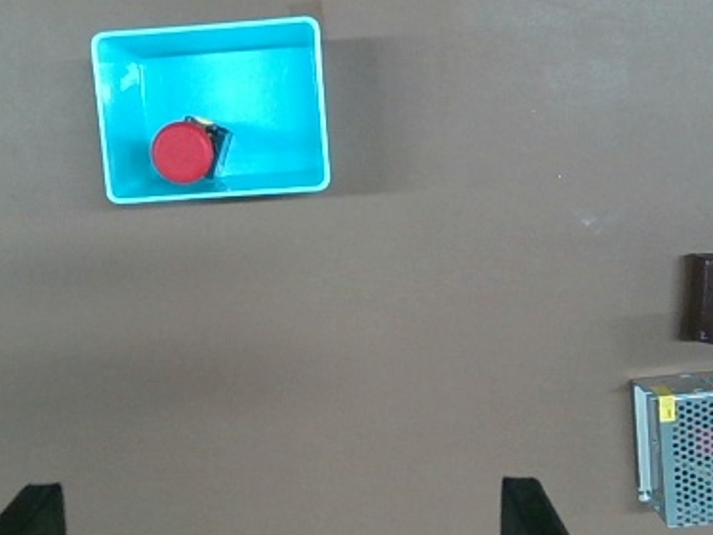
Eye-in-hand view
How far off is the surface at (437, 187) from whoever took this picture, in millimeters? 540 mm
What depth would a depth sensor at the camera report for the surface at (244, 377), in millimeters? 568 mm
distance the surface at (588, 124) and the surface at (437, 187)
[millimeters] 117 mm
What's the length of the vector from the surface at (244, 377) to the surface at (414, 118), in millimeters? 233 mm
